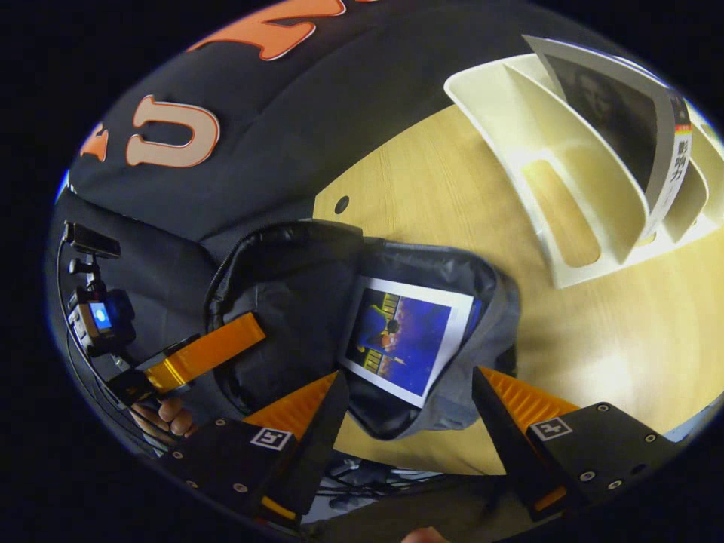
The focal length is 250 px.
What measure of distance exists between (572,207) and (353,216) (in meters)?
0.45

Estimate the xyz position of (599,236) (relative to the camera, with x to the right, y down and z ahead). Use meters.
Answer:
(0.254, -0.048, 0.164)

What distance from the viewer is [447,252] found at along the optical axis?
0.835 feet

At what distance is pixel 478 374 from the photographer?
0.400ft

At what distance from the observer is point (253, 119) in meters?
0.39

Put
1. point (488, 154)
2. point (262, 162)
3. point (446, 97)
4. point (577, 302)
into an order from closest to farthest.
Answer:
point (577, 302) → point (488, 154) → point (446, 97) → point (262, 162)

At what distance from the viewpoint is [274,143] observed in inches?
18.91

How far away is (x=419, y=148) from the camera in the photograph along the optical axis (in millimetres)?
445

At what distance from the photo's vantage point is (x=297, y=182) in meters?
0.65

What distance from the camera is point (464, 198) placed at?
0.33 m

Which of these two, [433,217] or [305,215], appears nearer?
[433,217]

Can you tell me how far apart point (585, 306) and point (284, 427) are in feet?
0.91

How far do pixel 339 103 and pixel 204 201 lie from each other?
0.53 metres

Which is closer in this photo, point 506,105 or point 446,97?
point 506,105

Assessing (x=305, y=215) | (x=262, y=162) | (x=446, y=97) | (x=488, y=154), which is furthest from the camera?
(x=305, y=215)

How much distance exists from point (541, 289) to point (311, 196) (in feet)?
2.34

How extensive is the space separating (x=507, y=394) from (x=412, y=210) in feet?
1.22

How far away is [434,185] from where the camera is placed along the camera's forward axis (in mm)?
386

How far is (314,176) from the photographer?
647 millimetres

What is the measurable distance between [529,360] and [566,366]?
0.147 feet

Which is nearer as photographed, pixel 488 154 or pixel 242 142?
pixel 488 154

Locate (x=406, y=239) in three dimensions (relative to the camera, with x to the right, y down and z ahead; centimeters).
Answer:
(7.3, -6.1, 39.7)

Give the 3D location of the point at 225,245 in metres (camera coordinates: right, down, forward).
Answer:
(-0.519, -0.112, 0.807)
